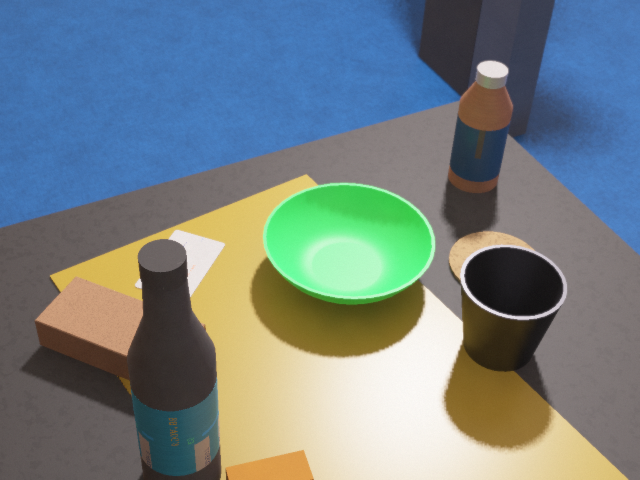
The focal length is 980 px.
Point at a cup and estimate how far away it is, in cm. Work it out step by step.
Location: (512, 294)
Edge pixels: (513, 245), (513, 370)
Size in the image = 370 - 245 = 125 px
True size ≈ 10.8 cm
Depth = focal length · true size / size in the image = 980 · 10.8 / 125 = 84.7 cm
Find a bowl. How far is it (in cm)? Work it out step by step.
Location: (348, 242)
Edge pixels: (264, 244), (434, 244)
Size in the image = 434 - 264 = 170 px
True size ≈ 15.8 cm
Depth = focal length · true size / size in the image = 980 · 15.8 / 170 = 91.1 cm
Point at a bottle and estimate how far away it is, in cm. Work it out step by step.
Location: (173, 373)
Edge pixels: (127, 362), (215, 358)
Size in the image = √((215 - 127)² + (362 - 358)²) = 88 px
True size ≈ 5.8 cm
Depth = focal length · true size / size in the image = 980 · 5.8 / 88 = 64.6 cm
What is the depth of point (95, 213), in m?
0.982
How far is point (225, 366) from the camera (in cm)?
83.9
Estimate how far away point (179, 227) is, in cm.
96.9
